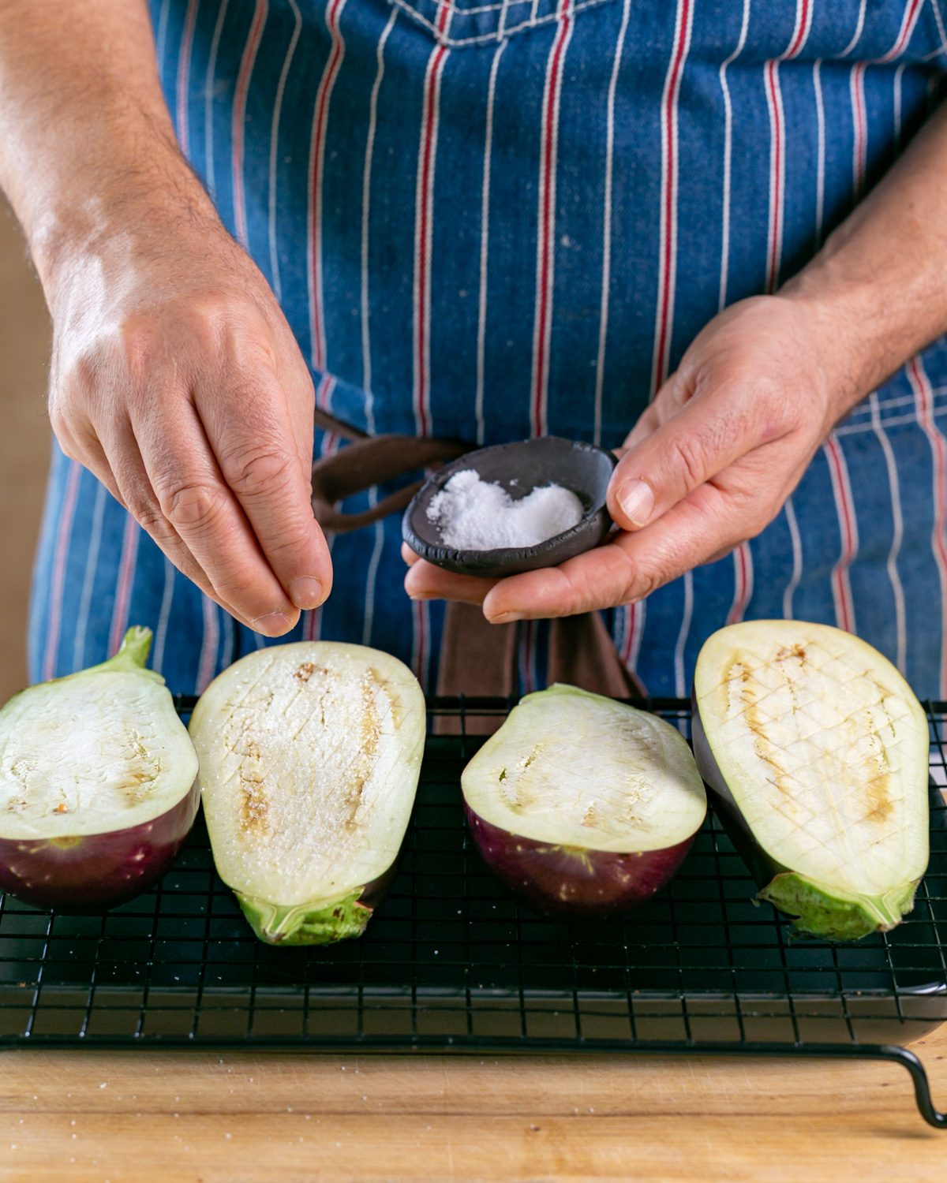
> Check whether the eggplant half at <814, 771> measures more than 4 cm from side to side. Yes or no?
Yes.
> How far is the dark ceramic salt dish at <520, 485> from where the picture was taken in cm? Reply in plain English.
72.3 cm from the camera.
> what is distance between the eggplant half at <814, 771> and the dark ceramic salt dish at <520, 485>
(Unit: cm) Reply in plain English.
Roughly 18.4 cm in a straight line.
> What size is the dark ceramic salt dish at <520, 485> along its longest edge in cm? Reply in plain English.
9.0 cm, roughly.
